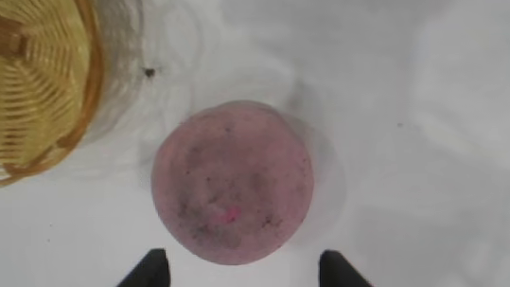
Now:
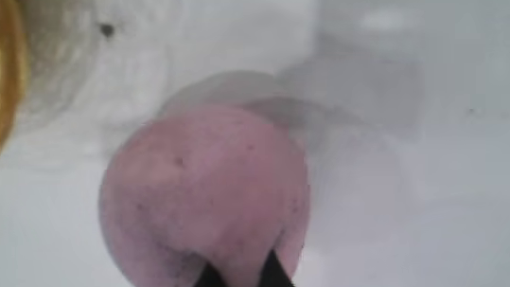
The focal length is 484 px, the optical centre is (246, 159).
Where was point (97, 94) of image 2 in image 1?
[137, 118]
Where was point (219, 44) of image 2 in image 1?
[228, 82]
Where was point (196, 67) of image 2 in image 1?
[211, 97]
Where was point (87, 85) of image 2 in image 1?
[129, 111]
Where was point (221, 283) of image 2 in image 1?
on the gripper
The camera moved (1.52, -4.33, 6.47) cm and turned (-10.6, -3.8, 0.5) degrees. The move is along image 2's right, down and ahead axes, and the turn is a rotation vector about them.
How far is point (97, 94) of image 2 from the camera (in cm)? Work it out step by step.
Same point in image 1: (137, 118)
Lens distortion: small
Corrected for the turn = (137, 118) rotated by (10.6, 3.8, -0.5) degrees = (167, 27)
Disparity in x = 167 − 97 = 70 px
Pixels from centre = 167 − 246 = -79 px
Depth = (focal length × move right − pixels from centre × move ahead) / disparity = (484 × 1.52 − (-79) × 6.47) / 70 = (735.68 − (-511.13)) / 70 = 1246.81 / 70 = 17.8 cm
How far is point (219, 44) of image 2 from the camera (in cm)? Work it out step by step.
Same point in image 1: (228, 82)
Lens distortion: small
Corrected for the turn = (228, 82) rotated by (10.6, 3.8, -0.5) degrees = (259, -14)
Disparity in y = -14 − 44 = -58 px
Pixels from centre = -14 − 159 = -173 px
Depth = (focal length × move down − pixels from centre × move ahead) / disparity = (484 × (-4.33) − (-173) × 6.47) / (-58) = (-2095.72 − (-1119.31)) / (-58) = -976.41 / (-58) = 16.8 cm
